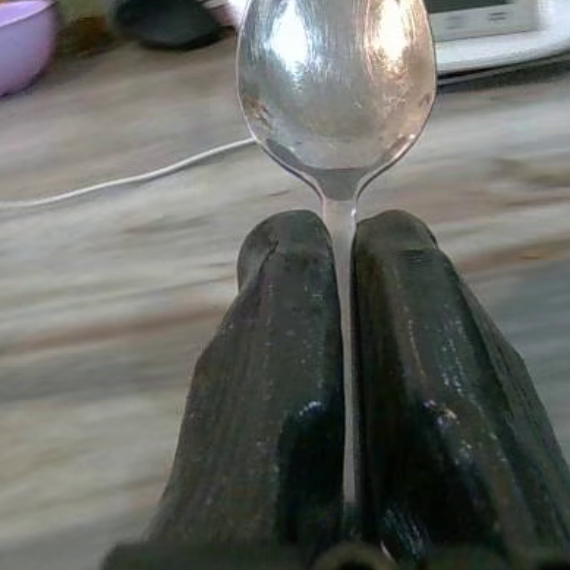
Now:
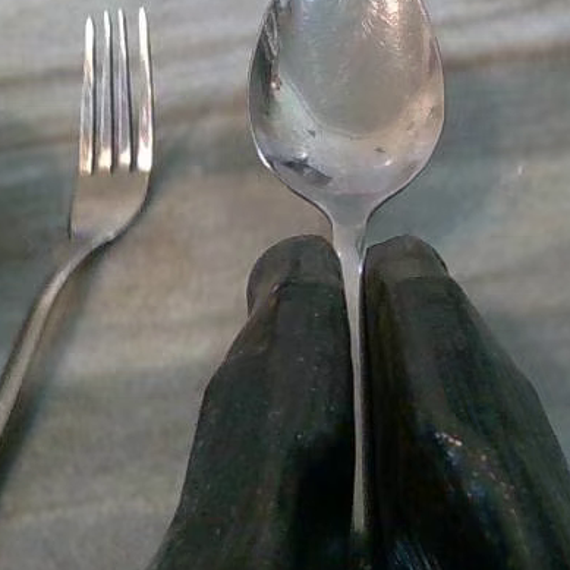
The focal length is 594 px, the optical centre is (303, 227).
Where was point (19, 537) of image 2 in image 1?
out of view
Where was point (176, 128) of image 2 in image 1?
out of view
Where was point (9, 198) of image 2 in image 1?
out of view
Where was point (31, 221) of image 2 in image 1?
out of view
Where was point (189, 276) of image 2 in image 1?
out of view
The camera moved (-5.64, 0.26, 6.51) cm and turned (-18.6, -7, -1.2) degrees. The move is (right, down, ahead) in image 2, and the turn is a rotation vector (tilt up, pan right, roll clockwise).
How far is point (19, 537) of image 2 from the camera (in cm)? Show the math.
Same point in image 1: out of view, so can't triangulate
Depth by eye ≈ 10.1 cm
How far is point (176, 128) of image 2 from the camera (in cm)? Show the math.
Same point in image 1: out of view, so can't triangulate
Depth by eye ≈ 16.0 cm
